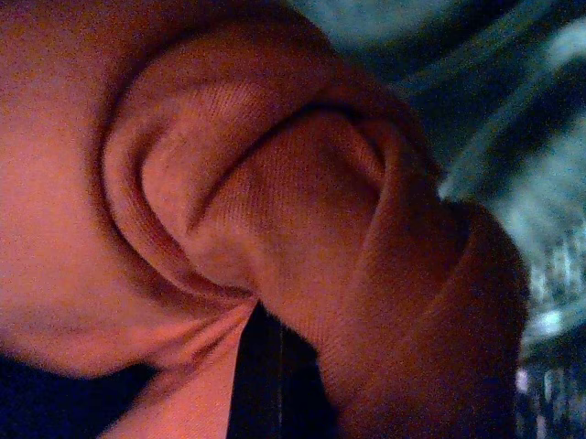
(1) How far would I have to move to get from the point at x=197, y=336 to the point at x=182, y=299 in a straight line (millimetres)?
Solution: about 16 mm
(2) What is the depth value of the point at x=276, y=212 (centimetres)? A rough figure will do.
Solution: about 7 cm
